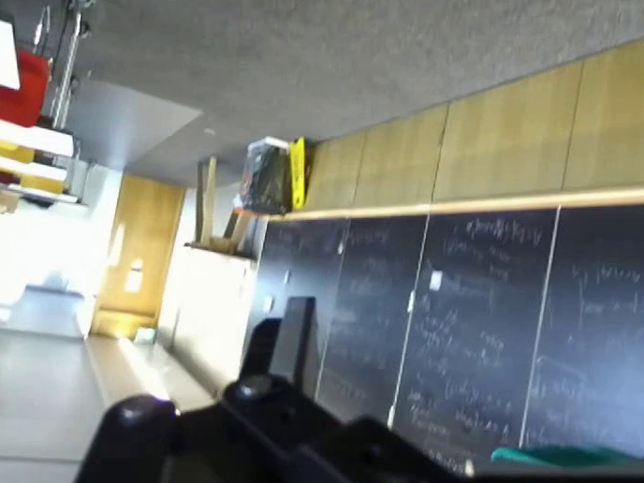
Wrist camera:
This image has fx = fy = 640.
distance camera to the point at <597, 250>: 243.7 cm.
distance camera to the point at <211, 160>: 708.7 cm.
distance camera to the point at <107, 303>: 840.2 cm.
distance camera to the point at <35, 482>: 432.6 cm.
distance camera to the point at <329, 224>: 494.7 cm.
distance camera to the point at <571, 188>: 261.0 cm.
